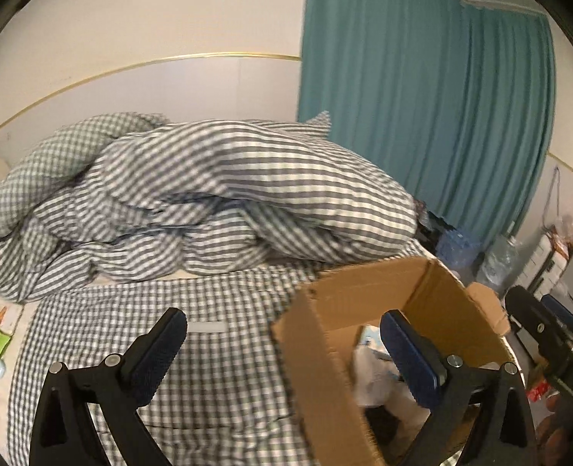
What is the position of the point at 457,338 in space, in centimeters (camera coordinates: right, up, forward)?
(28.9, -17.2, 29.0)

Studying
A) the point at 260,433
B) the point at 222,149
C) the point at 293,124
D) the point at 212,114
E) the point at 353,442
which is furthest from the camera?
the point at 212,114

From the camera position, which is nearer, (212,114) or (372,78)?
(212,114)

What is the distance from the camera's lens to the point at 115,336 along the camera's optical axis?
34.6cm

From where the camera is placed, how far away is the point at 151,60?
0.818 meters

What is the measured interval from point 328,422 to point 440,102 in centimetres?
222.1

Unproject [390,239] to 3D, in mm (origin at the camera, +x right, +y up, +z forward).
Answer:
(176, -9, 376)

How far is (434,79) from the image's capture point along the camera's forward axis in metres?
1.329

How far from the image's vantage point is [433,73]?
4.257ft

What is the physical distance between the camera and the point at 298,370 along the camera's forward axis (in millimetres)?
270

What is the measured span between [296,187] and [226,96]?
1024 millimetres

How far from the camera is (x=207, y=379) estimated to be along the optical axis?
31.5 cm

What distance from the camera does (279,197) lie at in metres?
0.365

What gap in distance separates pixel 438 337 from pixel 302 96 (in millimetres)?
1349

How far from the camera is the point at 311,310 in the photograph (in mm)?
272

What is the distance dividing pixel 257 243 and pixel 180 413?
37.3cm

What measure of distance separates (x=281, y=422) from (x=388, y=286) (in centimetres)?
28.2

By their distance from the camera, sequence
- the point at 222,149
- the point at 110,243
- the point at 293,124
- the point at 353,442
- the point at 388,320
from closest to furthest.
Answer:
the point at 388,320
the point at 353,442
the point at 222,149
the point at 110,243
the point at 293,124

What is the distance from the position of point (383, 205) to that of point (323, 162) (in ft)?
0.417

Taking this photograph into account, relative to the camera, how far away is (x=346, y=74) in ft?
3.980

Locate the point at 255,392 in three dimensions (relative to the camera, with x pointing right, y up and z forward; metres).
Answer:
(-0.047, -0.244, 0.303)

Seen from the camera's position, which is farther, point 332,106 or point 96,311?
point 332,106

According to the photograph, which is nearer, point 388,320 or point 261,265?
point 388,320
